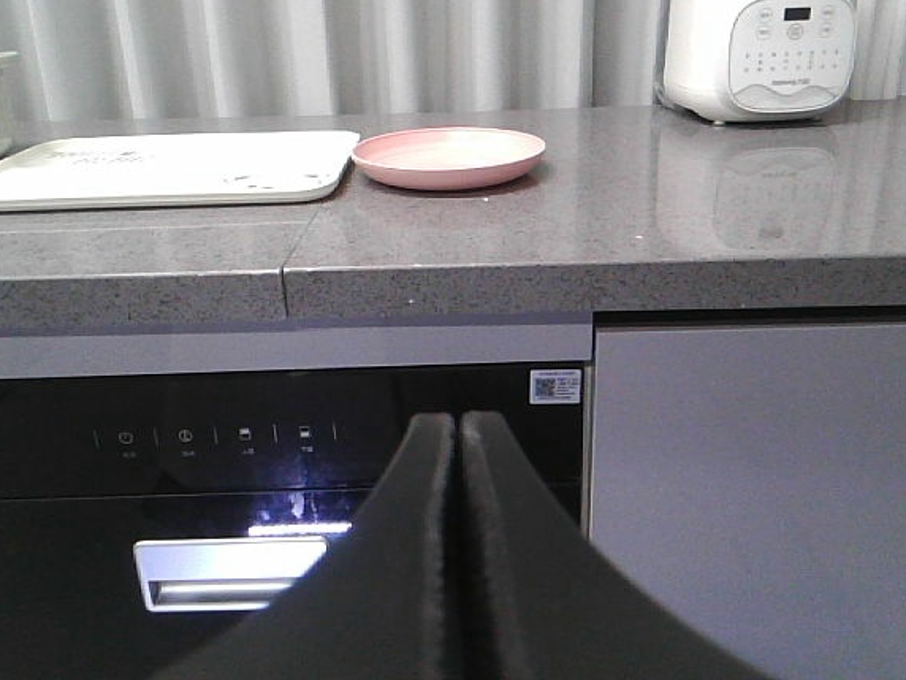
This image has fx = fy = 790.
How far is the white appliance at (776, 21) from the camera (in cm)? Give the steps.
Real size ≈ 21.6 cm
Opposite edges: (669, 21), (854, 21)
Size in the image = 854 − 669 = 185 px
Distance from the camera = focal length × real size ÷ size in the image = 790 × 21.6 ÷ 185 = 92.2 cm
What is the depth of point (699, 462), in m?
0.628
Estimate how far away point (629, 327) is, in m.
0.588
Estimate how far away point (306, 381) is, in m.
0.607
